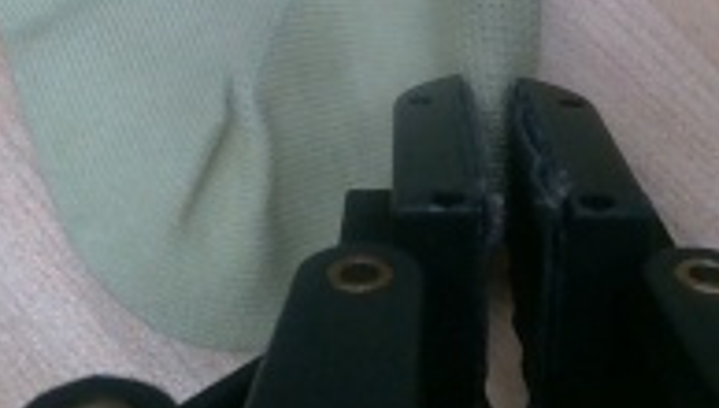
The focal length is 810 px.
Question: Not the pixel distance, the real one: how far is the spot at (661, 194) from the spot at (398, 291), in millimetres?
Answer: 57

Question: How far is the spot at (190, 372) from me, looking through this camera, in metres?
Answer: 0.093

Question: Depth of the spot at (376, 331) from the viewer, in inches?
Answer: 2.6

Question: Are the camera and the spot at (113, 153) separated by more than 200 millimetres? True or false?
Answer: false

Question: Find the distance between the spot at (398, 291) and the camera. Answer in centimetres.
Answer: 7.1

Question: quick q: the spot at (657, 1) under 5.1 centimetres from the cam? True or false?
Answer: false

